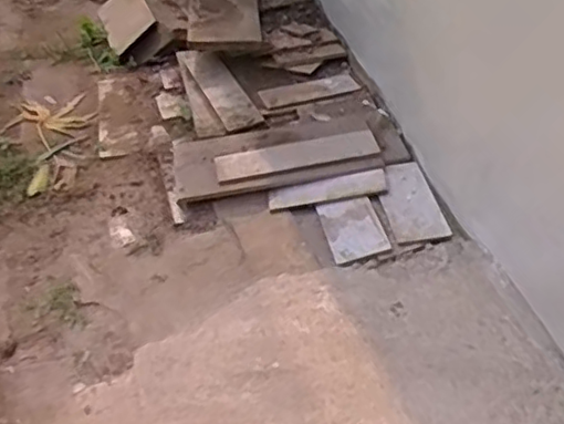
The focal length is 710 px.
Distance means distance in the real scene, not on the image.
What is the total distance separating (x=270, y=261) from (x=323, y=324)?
6.91 inches

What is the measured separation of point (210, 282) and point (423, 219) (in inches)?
13.57

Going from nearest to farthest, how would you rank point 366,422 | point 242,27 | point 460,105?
point 366,422, point 460,105, point 242,27

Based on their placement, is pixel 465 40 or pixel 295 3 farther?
pixel 295 3

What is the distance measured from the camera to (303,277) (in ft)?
3.464

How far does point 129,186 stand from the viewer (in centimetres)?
128.9

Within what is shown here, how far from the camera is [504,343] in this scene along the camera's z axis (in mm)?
926

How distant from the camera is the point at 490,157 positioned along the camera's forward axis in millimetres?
1012

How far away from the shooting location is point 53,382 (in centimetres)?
96.9

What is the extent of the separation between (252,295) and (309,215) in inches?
7.57

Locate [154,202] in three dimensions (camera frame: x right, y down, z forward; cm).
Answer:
(-22.3, -1.8, 124.0)

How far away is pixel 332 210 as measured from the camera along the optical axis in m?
1.159

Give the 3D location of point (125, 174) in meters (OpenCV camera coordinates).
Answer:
(-0.292, -0.071, 1.322)

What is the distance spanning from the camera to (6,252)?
1170 millimetres

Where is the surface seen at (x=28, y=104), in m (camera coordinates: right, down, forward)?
(-0.555, -0.235, 1.542)

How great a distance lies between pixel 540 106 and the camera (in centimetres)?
89.6

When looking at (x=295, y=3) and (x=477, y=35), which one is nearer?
(x=477, y=35)

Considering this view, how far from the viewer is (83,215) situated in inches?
48.92

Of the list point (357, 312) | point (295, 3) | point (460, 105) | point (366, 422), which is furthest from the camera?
point (295, 3)

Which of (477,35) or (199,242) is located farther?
(199,242)

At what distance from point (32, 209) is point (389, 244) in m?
0.630

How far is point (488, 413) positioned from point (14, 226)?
82.1 cm

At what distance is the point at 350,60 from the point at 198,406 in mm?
834
